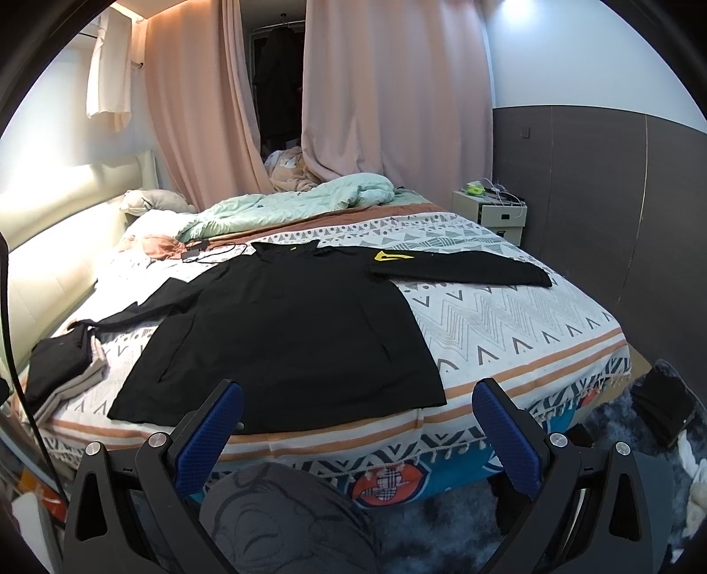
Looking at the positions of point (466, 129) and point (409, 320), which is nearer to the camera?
point (409, 320)

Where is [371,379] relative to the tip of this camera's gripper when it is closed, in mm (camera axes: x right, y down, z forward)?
(19, 73, 251)

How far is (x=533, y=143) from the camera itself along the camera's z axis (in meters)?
1.349

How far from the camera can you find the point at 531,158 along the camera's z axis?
1.425 metres

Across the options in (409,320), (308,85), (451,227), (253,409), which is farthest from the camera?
(308,85)

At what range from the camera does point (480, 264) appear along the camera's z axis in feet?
2.169

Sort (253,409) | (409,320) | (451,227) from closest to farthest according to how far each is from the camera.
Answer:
(253,409) → (409,320) → (451,227)

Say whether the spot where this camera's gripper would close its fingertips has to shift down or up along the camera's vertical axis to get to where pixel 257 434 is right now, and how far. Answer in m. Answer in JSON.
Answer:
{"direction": "down", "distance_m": 0.146}

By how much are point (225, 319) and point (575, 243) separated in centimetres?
180.2

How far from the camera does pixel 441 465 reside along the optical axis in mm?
416

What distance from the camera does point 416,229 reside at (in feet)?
3.249

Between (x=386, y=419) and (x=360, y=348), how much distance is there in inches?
5.25

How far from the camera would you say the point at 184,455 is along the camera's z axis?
64 mm

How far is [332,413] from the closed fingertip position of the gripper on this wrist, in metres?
0.246

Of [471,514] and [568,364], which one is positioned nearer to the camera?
[568,364]

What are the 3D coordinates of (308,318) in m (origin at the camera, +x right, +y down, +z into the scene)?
(-0.098, 0.030, 0.534)

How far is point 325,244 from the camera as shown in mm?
942

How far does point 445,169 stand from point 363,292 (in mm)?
1643

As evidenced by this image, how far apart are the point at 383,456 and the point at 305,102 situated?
184.7 centimetres

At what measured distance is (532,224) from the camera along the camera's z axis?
5.252 ft

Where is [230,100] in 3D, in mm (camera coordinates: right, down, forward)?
(-858, -1379, 1308)

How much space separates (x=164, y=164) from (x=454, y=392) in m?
2.237

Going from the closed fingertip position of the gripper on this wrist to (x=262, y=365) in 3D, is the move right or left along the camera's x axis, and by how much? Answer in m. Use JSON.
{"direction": "left", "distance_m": 0.159}

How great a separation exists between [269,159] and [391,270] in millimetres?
1539

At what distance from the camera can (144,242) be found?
0.992m

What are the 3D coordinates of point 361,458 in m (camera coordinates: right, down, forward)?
(0.006, 0.233, 0.361)

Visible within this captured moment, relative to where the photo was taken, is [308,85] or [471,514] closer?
[471,514]
